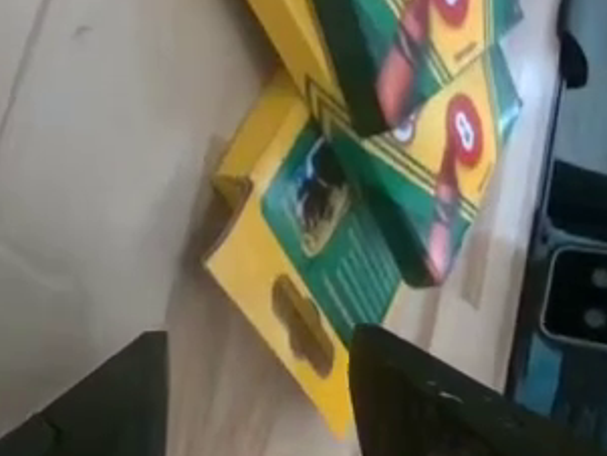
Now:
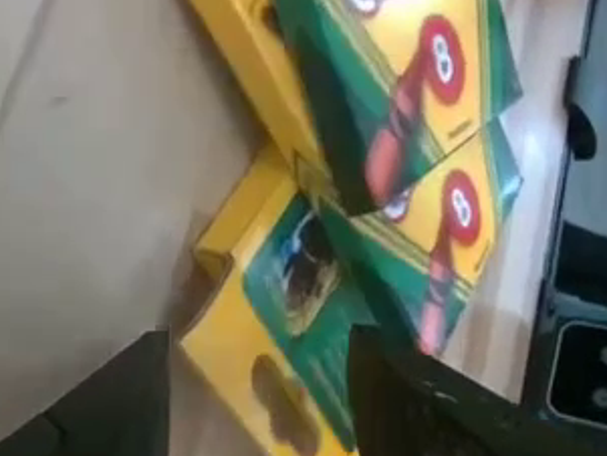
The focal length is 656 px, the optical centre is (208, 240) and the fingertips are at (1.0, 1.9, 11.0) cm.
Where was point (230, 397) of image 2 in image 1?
[251, 314]
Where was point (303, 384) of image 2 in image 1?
[318, 304]
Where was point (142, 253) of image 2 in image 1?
[163, 179]
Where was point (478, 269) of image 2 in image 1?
[481, 190]
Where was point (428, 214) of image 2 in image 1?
[434, 138]
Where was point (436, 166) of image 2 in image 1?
[442, 89]
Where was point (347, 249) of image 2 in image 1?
[358, 171]
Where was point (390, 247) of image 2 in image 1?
[399, 168]
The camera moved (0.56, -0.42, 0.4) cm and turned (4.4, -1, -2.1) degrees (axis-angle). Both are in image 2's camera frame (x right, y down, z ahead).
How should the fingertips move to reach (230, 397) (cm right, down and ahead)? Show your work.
In image 1: (251, 314)
Lens distortion: small
Without the rotation = (251, 314) rotated by (-4.4, 1, 2.1) degrees = (259, 367)
Shift in y = 367 - 397 = -30 px
Pixels from centre = 367 - 240 = 127 px
Depth = (focal length * move down - pixels from centre * move ahead) / shift = (656 * (-0.42) - 127 * 0.4) / (-30) = (-275.52 - 50.8) / (-30) = -326.32 / (-30) = 10.9 cm
Right of the camera = (x - centre x) * depth / focal length = (230 - 208) * 10.9 / 656 = 0.4 cm
Down from the camera = (y - centre y) * depth / focal length = (397 - 240) * 10.9 / 656 = 2.6 cm
Offset = (right, down, depth) - fingertips = (0.4, 2.6, 10.9) - (1.0, 1.9, 11.0) = (-0.6, 0.7, -0.1) cm
Between the fingers? yes
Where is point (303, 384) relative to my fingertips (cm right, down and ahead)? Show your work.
In image 1: (318, 304)
Lens distortion: small
Without the rotation = (318, 304) rotated by (-4.4, 1, 2.1) degrees = (328, 360)
Shift in x = 328 - 303 = 25 px
Pixels from centre = 328 - 208 = 120 px
Depth = (focal length * move right - pixels from centre * move ahead) / shift = (656 * 0.56 - 120 * 0.4) / 25 = (367.36 - 48) / 25 = 319.36 / 25 = 12.8 cm
Right of the camera = (x - centre x) * depth / focal length = (303 - 208) * 12.8 / 656 = 1.9 cm
Down from the camera = (y - centre y) * depth / focal length = (384 - 240) * 12.8 / 656 = 2.8 cm
Offset = (right, down, depth) - fingertips = (1.9, 2.8, 12.8) - (1.0, 1.9, 11.0) = (0.9, 0.9, 1.8) cm
Between the fingers? maybe
